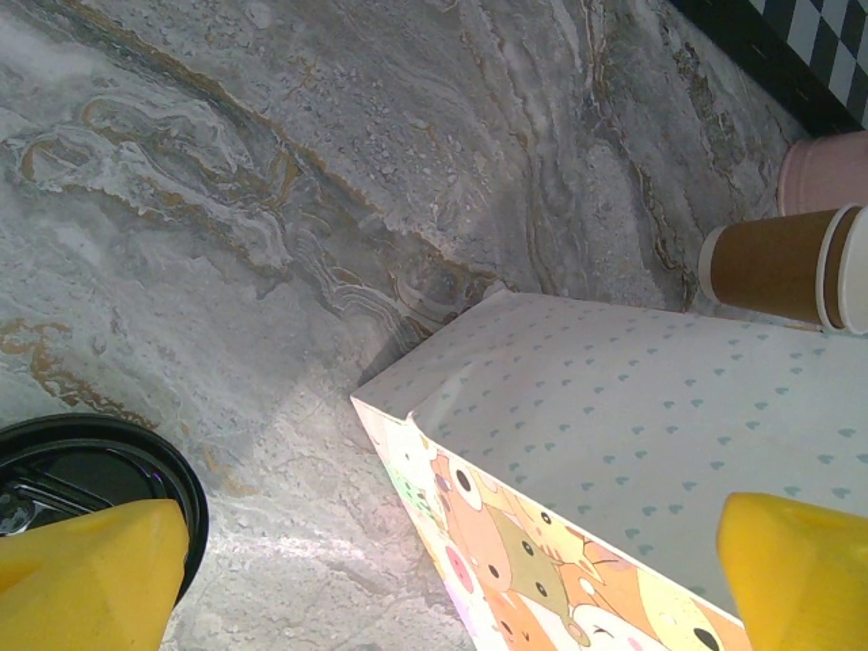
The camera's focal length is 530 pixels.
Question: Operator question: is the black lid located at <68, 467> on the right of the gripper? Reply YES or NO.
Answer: NO

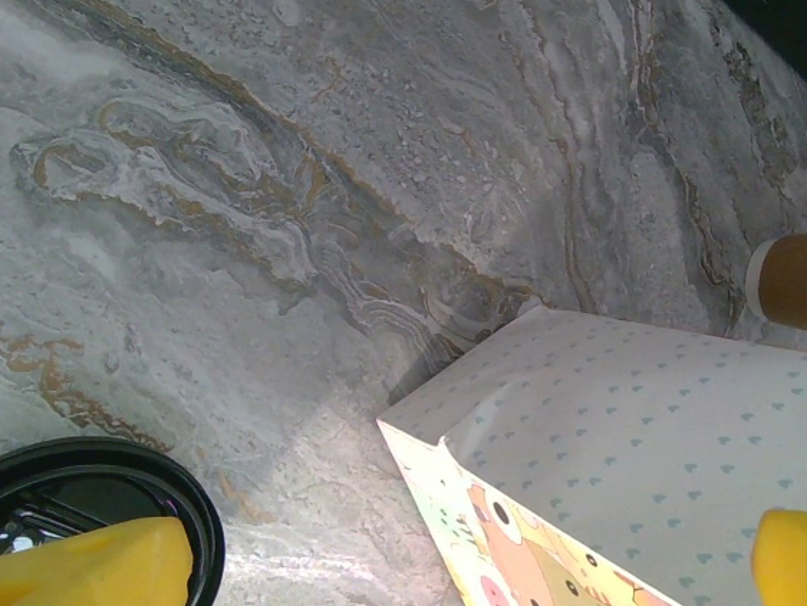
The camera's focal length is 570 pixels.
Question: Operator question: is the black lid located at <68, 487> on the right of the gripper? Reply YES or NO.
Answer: NO

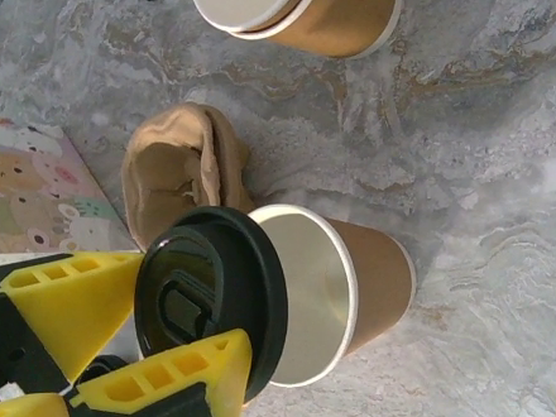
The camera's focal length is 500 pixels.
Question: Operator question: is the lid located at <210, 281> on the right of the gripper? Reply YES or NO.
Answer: NO

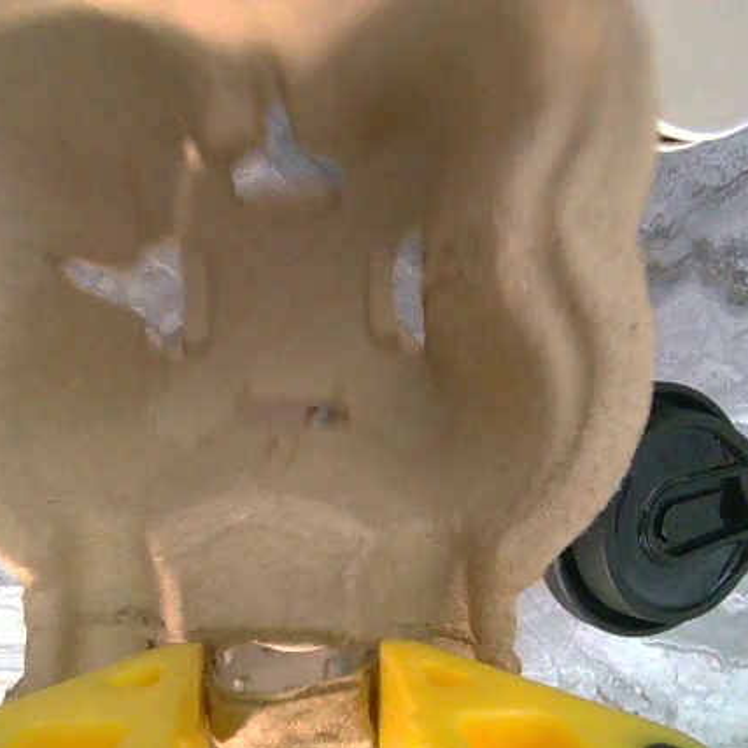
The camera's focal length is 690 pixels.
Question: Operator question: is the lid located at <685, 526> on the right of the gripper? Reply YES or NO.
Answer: YES

